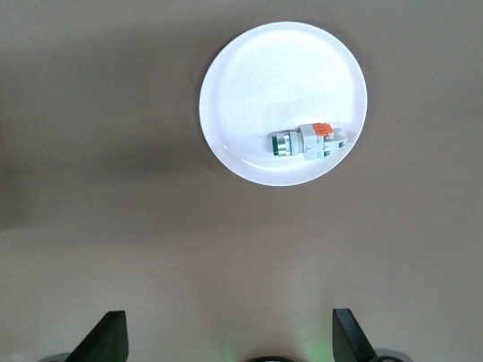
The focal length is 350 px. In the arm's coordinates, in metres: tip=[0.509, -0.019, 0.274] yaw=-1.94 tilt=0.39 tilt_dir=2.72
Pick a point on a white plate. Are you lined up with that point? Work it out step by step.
White plate: at (285, 75)
Where the gripper would land: (245, 124)
Offset right in the image ≈ 0.045 m
Offset up in the image ≈ 0.055 m
Image right, in the arm's axes = (cos(yaw), sin(yaw)) = (cos(-1.94), sin(-1.94)) = (-0.361, -0.933)
Image up, in the arm's axes = (-sin(yaw), cos(yaw)) = (0.933, -0.361)
Move = offset right * image right + offset up * image up = 0.045 * (-0.361, -0.933) + 0.055 * (0.933, -0.361) = (0.035, -0.062) m
Target = tip + move = (0.509, -0.019) + (0.035, -0.062) = (0.544, -0.081) m
Length of the move = sqrt(0.035^2 + (-0.062)^2) = 0.071 m
Lined up (within 0.02 m)? 0.071 >= 0.02, so no
